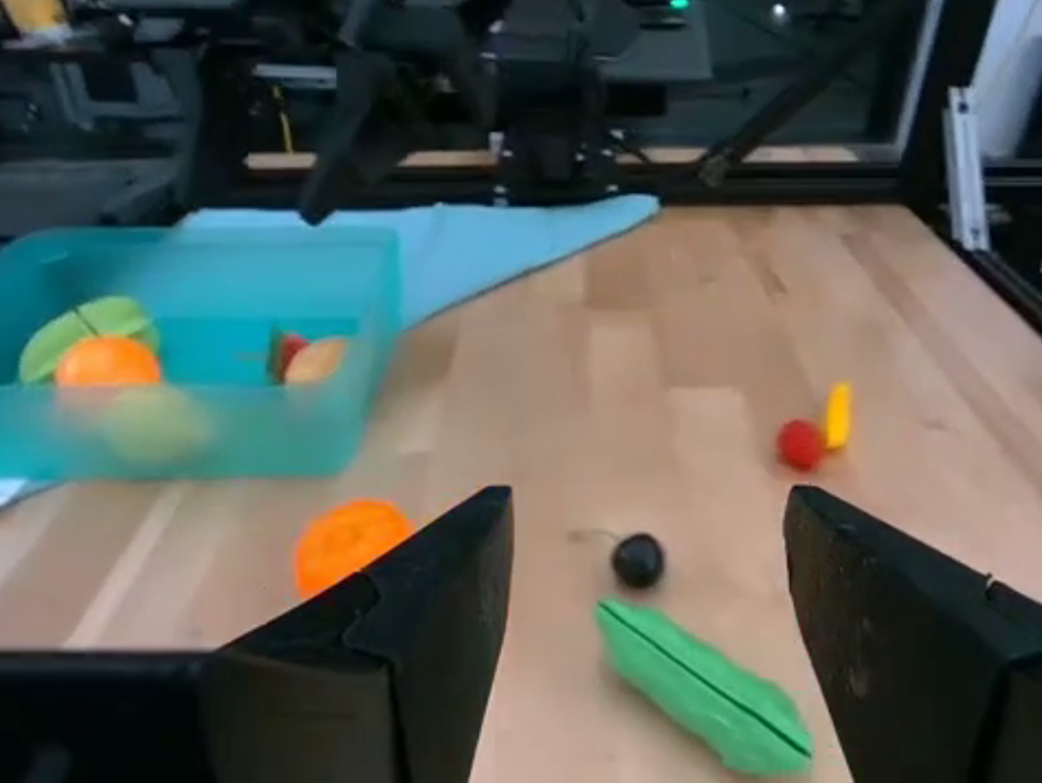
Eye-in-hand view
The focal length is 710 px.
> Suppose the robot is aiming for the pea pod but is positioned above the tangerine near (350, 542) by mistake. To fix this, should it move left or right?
right
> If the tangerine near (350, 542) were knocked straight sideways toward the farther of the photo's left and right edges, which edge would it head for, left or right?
right
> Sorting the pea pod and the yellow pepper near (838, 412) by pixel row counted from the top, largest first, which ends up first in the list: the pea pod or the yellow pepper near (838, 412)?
the pea pod
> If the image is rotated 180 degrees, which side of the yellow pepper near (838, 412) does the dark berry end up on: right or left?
right
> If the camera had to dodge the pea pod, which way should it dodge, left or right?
left
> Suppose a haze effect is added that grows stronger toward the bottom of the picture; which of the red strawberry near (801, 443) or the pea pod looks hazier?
the pea pod
